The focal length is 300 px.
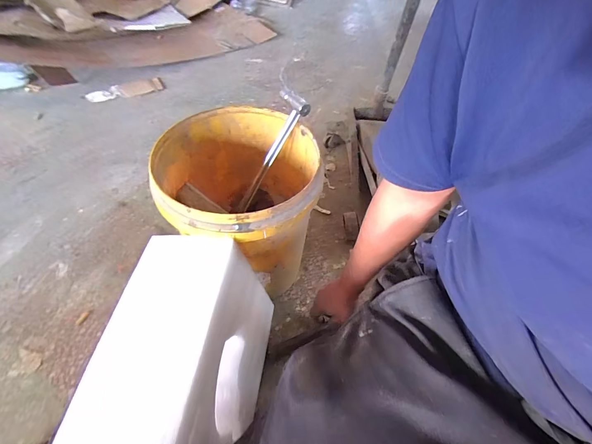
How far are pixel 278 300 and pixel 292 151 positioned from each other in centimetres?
36.5

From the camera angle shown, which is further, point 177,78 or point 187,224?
point 177,78

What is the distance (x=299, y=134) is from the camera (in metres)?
0.63

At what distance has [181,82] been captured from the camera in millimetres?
1376

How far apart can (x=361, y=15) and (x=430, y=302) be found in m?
2.27

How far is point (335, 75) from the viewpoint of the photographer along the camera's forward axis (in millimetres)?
1455

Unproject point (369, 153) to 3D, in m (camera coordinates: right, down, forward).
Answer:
(0.204, -0.190, 0.838)

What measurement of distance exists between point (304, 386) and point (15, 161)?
4.162 ft

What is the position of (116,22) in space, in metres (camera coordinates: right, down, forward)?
(-0.896, -1.000, 1.509)

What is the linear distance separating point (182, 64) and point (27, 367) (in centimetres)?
137.9

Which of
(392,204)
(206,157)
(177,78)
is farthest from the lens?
(177,78)

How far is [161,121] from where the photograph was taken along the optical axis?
1.21 meters

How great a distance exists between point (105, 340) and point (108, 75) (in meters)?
1.41

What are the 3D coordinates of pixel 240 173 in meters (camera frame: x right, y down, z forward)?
(-0.142, -0.125, 0.772)

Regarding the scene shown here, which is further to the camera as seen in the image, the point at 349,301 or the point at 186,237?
the point at 349,301

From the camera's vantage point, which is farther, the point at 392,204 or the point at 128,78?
the point at 128,78

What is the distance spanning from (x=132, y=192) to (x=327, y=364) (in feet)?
2.90

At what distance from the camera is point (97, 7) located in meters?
1.74

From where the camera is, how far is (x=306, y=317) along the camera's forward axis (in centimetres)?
73.3

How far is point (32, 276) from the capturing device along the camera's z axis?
77.2 centimetres

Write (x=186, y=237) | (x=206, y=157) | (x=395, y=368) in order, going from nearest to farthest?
(x=395, y=368) < (x=186, y=237) < (x=206, y=157)

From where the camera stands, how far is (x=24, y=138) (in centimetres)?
110.3

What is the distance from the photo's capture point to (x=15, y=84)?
1308 mm
